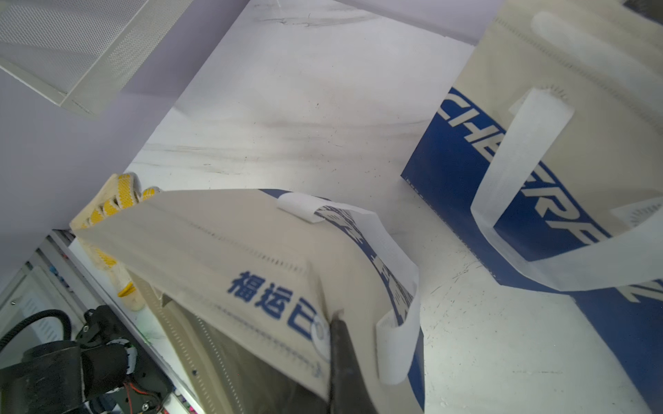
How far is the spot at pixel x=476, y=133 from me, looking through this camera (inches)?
Around 7.8 in.
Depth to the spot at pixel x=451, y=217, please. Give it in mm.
Depth: 308 mm.
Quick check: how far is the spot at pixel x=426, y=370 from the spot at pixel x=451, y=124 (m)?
The distance is about 0.293 m.
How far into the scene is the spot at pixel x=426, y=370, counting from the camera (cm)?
Somewhere near 31.0 cm.
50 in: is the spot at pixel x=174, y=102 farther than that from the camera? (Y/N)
N
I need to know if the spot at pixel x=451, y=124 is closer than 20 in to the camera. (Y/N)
Y
